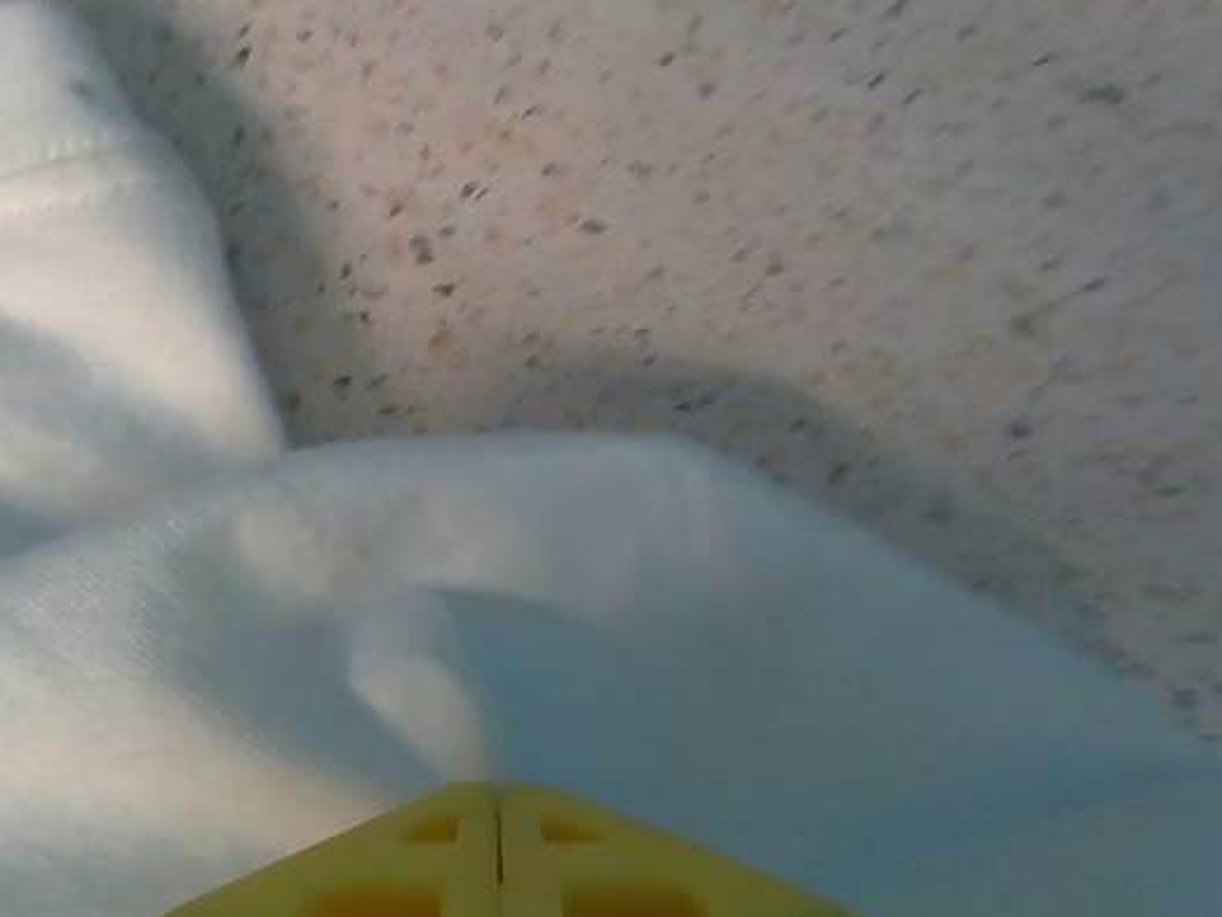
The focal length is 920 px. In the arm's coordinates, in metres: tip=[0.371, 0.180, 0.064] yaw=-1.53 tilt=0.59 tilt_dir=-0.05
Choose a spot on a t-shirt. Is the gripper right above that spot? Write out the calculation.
T-shirt: pixel (83, 692)
Spot straight below the gripper: (480, 754)
Gap right in the image ≈ -0.042 m
Gap up in the image ≈ 0.015 m
Image right, in the arm's axes = (cos(yaw), sin(yaw)) = (cos(-1.53), sin(-1.53)) = (0.041, -0.999)
Image up, in the arm's axes = (-sin(yaw), cos(yaw)) = (0.999, 0.041)
Move = gap right × image right + gap up × image up = -0.042 × (0.041, -0.999) + 0.015 × (0.999, 0.041) = (0.013, 0.043) m
New position = tip + move = (0.371, 0.180) + (0.013, 0.043) = (0.384, 0.223) m
Length of the move = √(0.013² + 0.043²) = 0.045 m
Lined up (within 0.02 m)? 0.045 ≥ 0.02, so no
